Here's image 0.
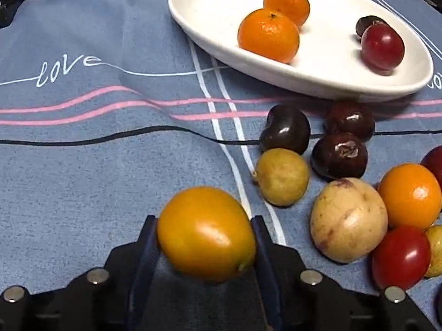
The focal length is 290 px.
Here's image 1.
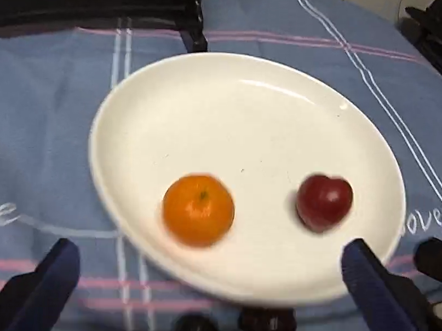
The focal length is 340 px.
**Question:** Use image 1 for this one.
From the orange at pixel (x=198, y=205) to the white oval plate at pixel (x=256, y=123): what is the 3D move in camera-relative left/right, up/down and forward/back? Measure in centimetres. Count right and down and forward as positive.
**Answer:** (5.0, -5.5, 11.5)

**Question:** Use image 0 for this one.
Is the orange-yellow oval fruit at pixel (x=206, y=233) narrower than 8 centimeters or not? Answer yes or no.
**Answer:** yes

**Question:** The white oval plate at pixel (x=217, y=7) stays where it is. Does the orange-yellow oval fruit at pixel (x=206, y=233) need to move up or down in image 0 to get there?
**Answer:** up

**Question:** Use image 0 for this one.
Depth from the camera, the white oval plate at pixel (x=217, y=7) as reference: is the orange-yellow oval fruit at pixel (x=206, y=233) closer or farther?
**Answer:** closer

